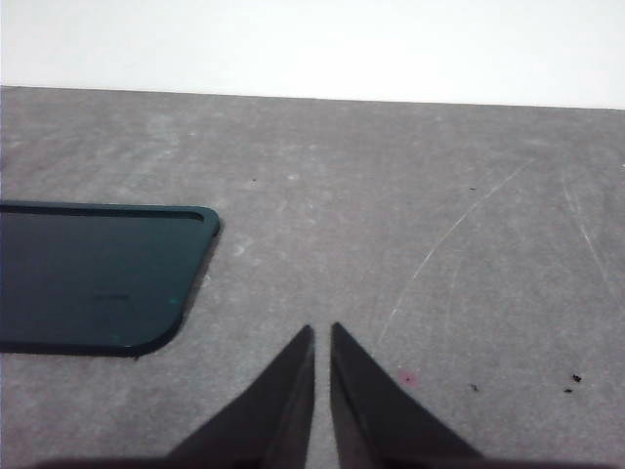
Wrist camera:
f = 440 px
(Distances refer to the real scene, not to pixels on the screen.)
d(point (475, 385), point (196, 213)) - 0.257 meters.
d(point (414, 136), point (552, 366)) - 0.372 meters.
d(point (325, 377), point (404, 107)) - 0.513 meters.
